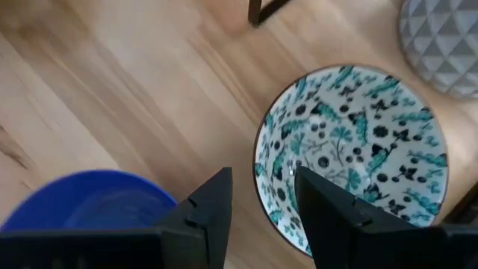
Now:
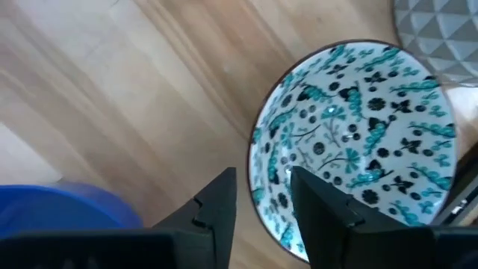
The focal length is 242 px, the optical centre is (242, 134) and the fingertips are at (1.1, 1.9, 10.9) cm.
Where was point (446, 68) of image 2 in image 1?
[454, 81]
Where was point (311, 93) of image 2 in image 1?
[324, 110]
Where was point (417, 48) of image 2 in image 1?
[423, 67]
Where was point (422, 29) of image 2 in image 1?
[426, 50]
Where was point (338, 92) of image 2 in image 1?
[347, 115]
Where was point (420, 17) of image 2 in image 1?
[422, 40]
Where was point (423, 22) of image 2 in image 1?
[426, 44]
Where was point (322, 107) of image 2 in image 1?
[332, 125]
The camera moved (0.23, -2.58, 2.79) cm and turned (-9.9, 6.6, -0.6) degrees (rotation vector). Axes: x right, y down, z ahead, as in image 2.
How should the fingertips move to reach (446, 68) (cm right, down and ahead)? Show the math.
Same point in image 1: (454, 81)
Lens distortion: small
With the camera's turn undone = (454, 81) rotated by (9.9, -6.6, 0.6) degrees = (419, 44)
Disparity in x = 419 - 446 = -27 px
Pixels from centre = 419 - 242 = 177 px
Depth = (focal length · move right - pixels from centre · move ahead) / disparity = (242 · 0.23 - 177 · 2.79) / (-27) = (55.66 - 493.83) / (-27) = -438.17 / (-27) = 16.2 cm
Right of the camera ≈ 13.8 cm
Down from the camera ≈ -4.5 cm
Offset = (right, down, depth) - fingertips = (13.8, -4.5, 16.2) - (1.1, 1.9, 10.9) = (12.7, -6.4, 5.3) cm
Would closing now pinch that exact spot? no
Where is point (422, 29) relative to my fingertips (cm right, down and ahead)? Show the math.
Same point in image 1: (426, 50)
Lens distortion: small
With the camera's turn undone = (426, 50) rotated by (9.9, -6.6, 0.6) degrees = (398, 11)
Disparity in x = 398 - 422 = -24 px
Pixels from centre = 398 - 242 = 156 px
Depth = (focal length · move right - pixels from centre · move ahead) / disparity = (242 · 0.23 - 156 · 2.79) / (-24) = (55.66 - 435.24) / (-24) = -379.58 / (-24) = 15.8 cm
Right of the camera ≈ 11.9 cm
Down from the camera ≈ -6.9 cm
Offset = (right, down, depth) - fingertips = (11.9, -6.9, 15.8) - (1.1, 1.9, 10.9) = (10.8, -8.8, 4.9) cm
Would closing now pinch that exact spot? no
